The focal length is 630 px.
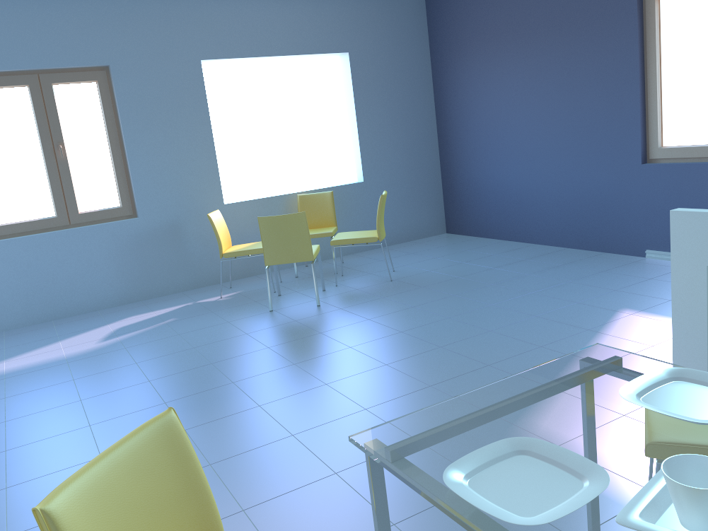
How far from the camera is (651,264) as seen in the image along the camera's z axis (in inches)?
181

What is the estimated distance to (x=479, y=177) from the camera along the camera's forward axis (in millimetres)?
6307

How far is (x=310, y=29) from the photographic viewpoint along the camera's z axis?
591 centimetres

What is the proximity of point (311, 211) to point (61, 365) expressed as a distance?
2698mm

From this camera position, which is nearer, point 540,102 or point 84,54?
point 84,54

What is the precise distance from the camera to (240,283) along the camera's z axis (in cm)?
566

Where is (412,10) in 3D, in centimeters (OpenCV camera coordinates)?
(60, -261, 643)

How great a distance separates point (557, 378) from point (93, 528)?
980mm

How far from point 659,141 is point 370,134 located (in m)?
2.76

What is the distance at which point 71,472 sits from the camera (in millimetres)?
2512

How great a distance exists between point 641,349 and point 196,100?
13.5ft

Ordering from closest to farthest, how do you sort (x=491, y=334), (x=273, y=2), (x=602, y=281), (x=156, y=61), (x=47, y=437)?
(x=47, y=437) → (x=491, y=334) → (x=602, y=281) → (x=156, y=61) → (x=273, y=2)

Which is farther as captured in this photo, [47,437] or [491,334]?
[491,334]

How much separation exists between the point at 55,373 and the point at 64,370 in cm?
6

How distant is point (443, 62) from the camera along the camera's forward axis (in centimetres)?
643

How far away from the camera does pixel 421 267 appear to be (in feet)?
17.8

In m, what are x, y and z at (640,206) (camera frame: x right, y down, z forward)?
(2.18, -0.45, 4.77)

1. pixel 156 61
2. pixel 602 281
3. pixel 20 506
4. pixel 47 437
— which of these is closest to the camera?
pixel 20 506

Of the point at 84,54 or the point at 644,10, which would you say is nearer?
the point at 644,10

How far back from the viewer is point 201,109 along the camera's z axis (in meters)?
5.51

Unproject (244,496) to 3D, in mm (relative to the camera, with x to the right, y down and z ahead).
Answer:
(-383, 804, 2189)

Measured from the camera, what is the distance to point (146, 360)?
380 centimetres

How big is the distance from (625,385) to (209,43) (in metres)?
5.06
